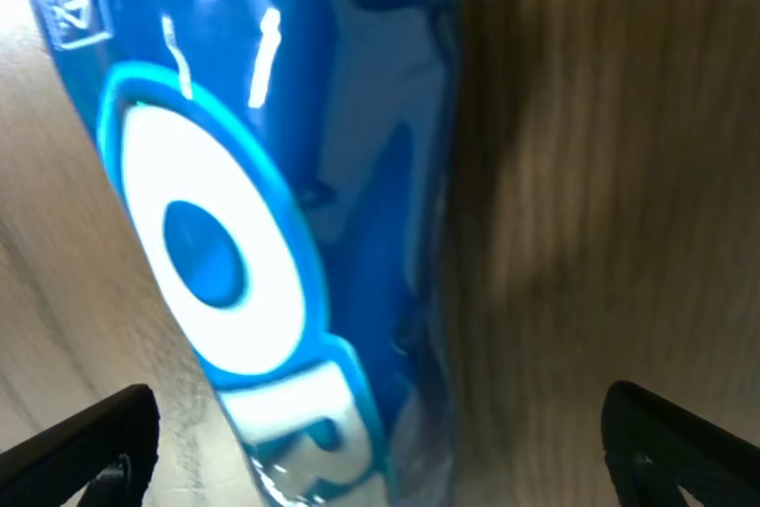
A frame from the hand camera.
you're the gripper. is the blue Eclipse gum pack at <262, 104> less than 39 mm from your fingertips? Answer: No.
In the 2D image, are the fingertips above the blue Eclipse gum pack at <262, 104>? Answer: No.
